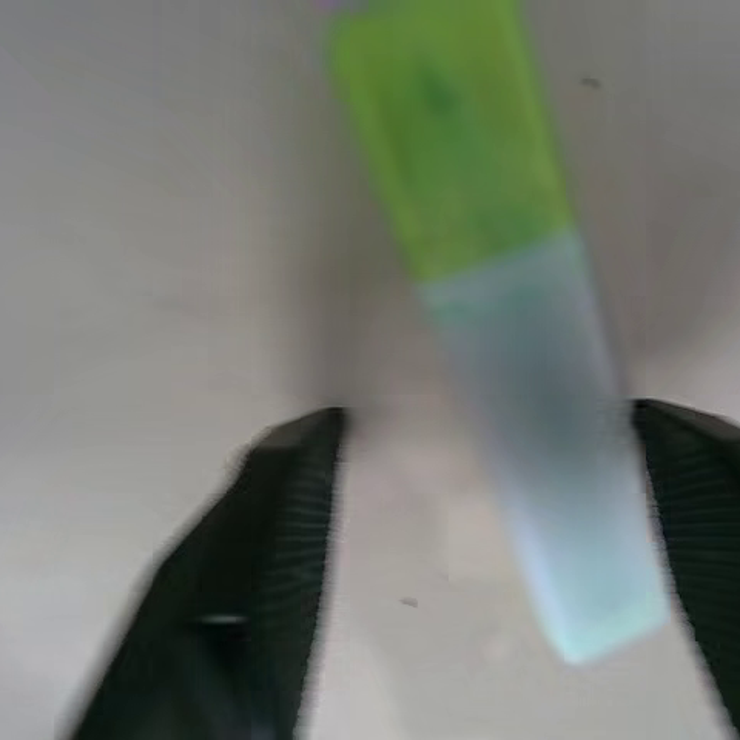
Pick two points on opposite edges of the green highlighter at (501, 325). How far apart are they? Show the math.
True size ~ 2.6 cm
Opposite edges: (440, 342), (595, 300)
Size in pixels = sqrt((595 - 440)**2 + (342 - 300)**2) = 161 px
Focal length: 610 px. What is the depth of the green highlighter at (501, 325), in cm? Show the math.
Distance from the camera = focal length * true size / size in pixels = 610 * 2.6 / 161 = 9.9 cm
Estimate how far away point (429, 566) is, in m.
0.12
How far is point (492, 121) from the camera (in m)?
0.08
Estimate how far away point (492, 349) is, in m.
0.10
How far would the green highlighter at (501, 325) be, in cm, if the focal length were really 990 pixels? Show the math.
Distance from the camera = focal length * true size / size in pixels = 990 * 2.6 / 161 = 16.0 cm
